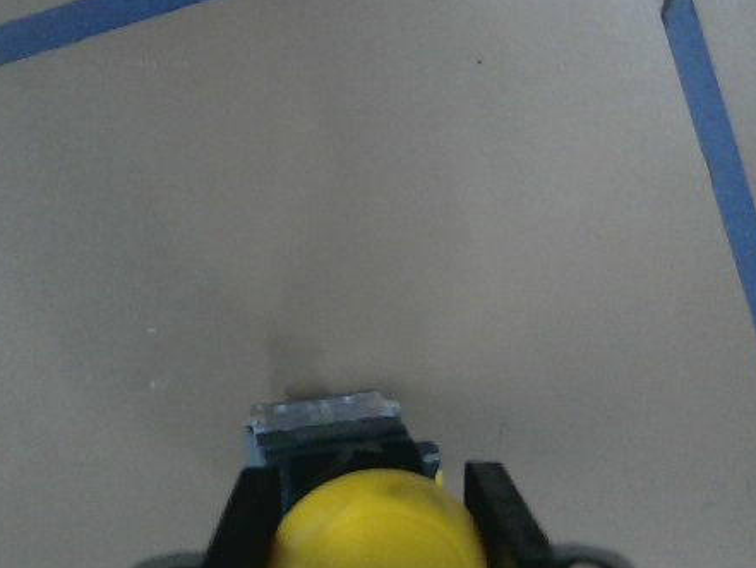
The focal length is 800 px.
### What's the distance from the claw tips to the yellow button in cm? Number only.
2.7

